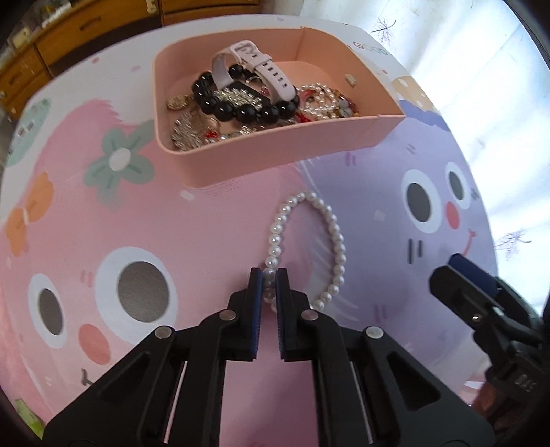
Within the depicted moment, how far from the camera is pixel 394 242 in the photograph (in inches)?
6.10

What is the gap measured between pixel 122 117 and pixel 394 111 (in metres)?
0.24

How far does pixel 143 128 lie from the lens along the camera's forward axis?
146 mm

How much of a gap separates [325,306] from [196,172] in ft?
0.40

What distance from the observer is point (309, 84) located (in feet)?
0.60

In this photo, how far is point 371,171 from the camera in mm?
169

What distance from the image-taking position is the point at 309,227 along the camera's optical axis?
5.76 inches

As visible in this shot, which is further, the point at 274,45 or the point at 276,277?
the point at 274,45

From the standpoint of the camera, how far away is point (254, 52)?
0.11m

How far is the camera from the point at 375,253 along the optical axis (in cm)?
14.9

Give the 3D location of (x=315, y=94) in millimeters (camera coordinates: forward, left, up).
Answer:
(169, -42, 112)

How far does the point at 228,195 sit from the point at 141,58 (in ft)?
0.74

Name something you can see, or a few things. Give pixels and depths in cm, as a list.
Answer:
- cartoon-print table (213, 248): 13.2 cm

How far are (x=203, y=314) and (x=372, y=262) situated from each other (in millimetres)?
128

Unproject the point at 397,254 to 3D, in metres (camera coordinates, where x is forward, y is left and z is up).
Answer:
(0.153, -0.108, -0.033)

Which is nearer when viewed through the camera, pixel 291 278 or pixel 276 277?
pixel 276 277

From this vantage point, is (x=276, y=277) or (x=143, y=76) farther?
(x=143, y=76)

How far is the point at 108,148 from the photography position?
0.14 metres
